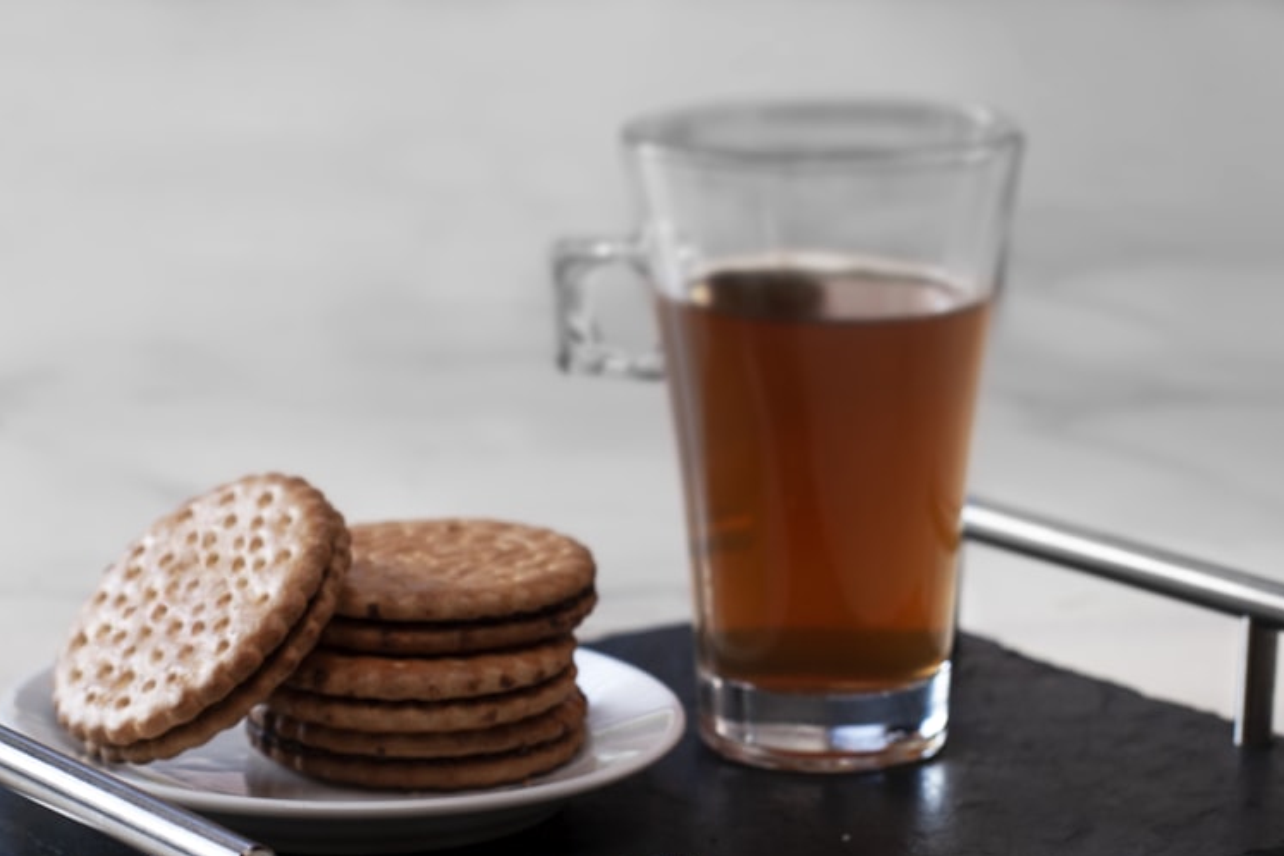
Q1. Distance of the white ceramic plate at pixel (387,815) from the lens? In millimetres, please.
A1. 786 millimetres

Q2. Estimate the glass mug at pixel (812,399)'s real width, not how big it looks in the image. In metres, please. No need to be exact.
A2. 0.09 metres

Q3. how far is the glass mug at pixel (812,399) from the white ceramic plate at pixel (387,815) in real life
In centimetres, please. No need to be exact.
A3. 14 centimetres

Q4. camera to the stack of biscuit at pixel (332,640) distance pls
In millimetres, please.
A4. 816 millimetres

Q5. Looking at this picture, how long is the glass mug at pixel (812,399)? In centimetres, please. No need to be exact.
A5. 14 centimetres

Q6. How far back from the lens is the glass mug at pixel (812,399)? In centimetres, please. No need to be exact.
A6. 85 centimetres

